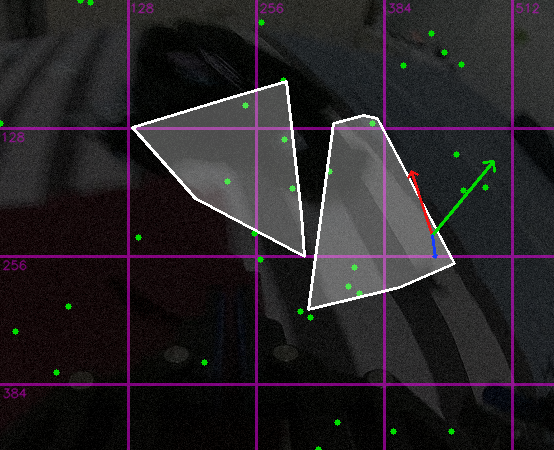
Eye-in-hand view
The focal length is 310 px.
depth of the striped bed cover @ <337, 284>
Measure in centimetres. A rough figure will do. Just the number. 24
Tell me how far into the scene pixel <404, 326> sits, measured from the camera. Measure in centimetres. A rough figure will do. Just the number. 22
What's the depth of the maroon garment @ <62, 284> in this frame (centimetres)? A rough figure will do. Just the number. 16
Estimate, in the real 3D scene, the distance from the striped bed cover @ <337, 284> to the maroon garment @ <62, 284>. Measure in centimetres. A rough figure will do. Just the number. 20
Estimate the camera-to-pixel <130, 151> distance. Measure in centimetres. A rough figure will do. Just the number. 27
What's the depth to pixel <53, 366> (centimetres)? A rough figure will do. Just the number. 13
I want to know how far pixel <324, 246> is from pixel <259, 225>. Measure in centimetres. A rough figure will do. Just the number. 6
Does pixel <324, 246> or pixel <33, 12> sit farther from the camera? pixel <33, 12>
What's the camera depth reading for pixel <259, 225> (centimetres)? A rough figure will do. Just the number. 26
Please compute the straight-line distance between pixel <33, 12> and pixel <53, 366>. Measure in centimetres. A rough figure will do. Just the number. 160
